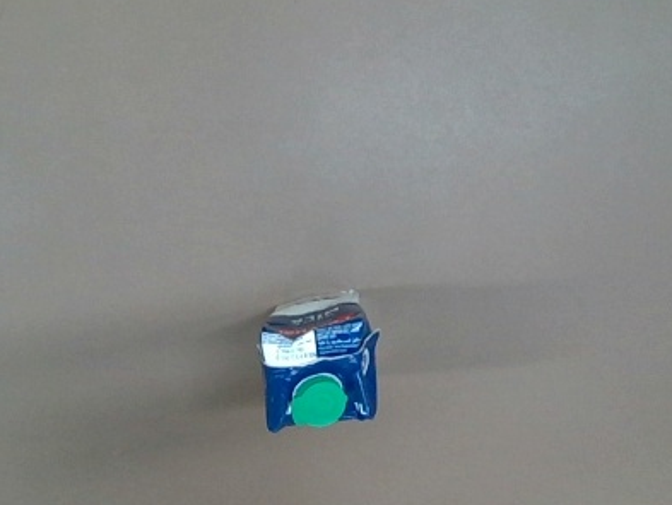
The depth at the point at column 542, row 353 is 60.4 centimetres.
In this photo, of the point at column 185, row 389 and the green cap located at column 317, row 403, the more distant one is the point at column 185, row 389.
The point at column 144, row 338 appears at a camera distance of 60.9 centimetres.
Measured from the camera, the point at column 541, row 481 is 61.6 centimetres away.
The green cap located at column 317, row 403 and the point at column 493, row 408 are 26.7 centimetres apart.
Measured from the camera, the point at column 161, row 118 is 59.0 centimetres away.
The distance between the lens and the point at column 493, row 408 is 60.9 centimetres.
